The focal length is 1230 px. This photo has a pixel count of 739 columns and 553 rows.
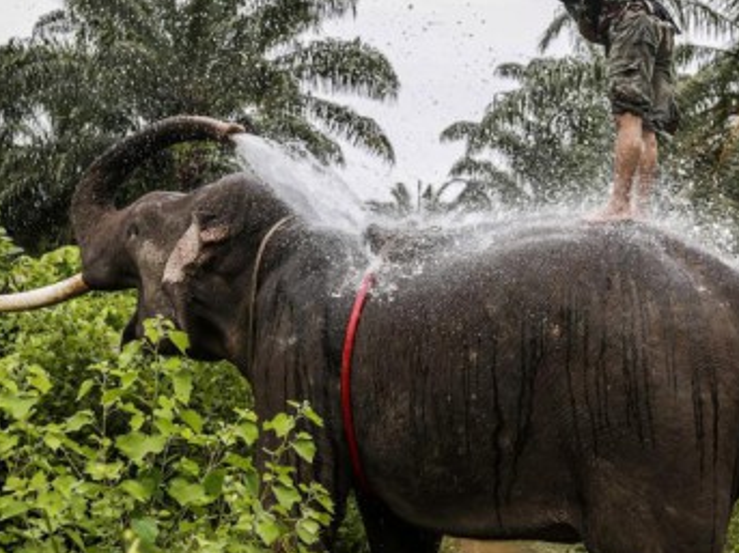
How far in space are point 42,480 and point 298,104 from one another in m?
18.1

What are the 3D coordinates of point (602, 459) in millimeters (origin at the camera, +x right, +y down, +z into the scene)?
(628, 495, 3331)

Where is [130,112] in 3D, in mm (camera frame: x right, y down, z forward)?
(-3552, -2429, 18267)

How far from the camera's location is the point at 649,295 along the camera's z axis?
3.34m

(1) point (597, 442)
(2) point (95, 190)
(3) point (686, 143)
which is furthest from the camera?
(3) point (686, 143)

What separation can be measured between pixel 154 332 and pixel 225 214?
1.84 metres

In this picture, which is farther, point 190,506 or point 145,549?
point 190,506

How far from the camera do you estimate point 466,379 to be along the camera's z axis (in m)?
3.56

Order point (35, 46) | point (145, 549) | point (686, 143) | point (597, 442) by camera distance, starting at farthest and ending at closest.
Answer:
point (35, 46), point (686, 143), point (597, 442), point (145, 549)

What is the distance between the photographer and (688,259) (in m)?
3.46

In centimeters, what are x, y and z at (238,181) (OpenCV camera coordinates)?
(-48, -35, 454)

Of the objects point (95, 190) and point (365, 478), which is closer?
point (365, 478)

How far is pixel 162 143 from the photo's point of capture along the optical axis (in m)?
5.08

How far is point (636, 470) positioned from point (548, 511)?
0.32m

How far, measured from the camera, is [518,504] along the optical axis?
354 cm

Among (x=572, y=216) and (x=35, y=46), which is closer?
(x=572, y=216)

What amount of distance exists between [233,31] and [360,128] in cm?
304

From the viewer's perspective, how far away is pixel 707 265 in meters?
3.45

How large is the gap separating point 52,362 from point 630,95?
337 cm

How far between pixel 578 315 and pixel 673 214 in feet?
6.44

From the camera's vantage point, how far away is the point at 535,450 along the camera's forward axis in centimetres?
347

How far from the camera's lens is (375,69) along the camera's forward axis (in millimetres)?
19751

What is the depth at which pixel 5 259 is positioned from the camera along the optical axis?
23.7 feet
